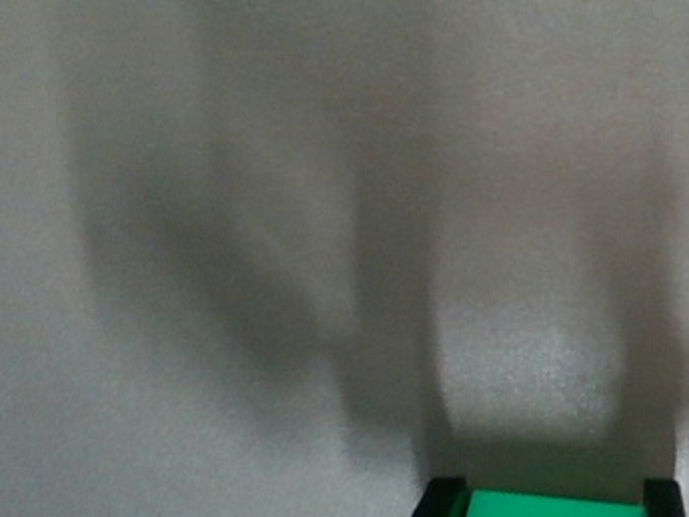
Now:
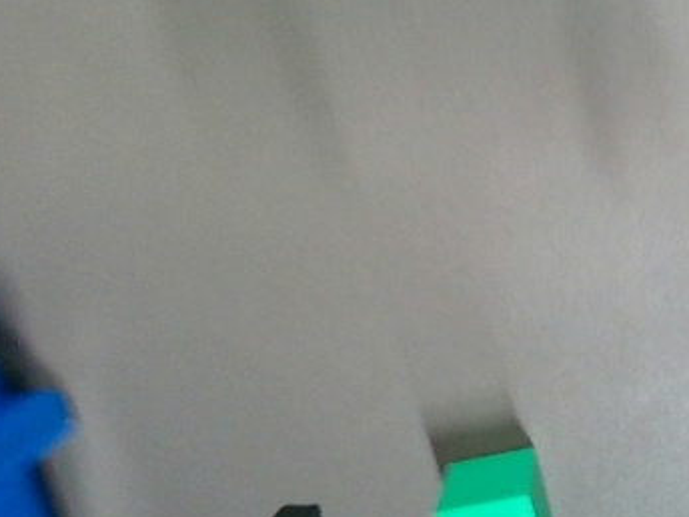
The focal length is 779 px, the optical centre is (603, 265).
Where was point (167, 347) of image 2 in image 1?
out of view
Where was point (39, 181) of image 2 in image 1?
out of view
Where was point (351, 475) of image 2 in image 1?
out of view
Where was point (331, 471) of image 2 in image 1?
out of view
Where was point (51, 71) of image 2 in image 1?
out of view
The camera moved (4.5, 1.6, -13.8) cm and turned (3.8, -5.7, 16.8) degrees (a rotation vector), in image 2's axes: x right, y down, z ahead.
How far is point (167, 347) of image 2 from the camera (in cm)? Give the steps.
Match in image 1: out of view, so can't triangulate
Estimated depth ≈ 28.7 cm
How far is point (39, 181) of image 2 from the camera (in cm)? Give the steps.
Match in image 1: out of view, so can't triangulate
Estimated depth ≈ 26.9 cm
